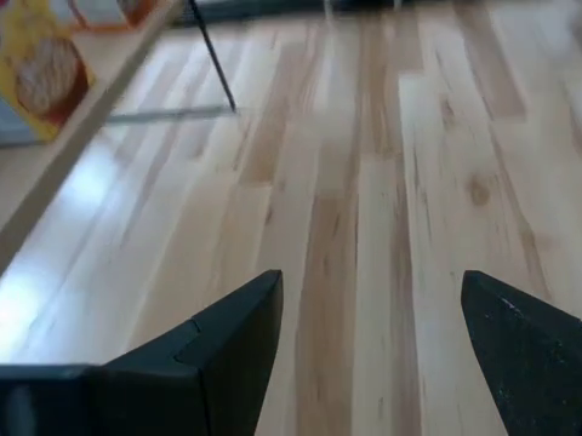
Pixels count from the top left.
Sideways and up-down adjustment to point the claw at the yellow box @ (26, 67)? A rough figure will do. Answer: left: 189 mm and up: 62 mm
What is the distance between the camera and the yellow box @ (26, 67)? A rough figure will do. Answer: about 219 mm
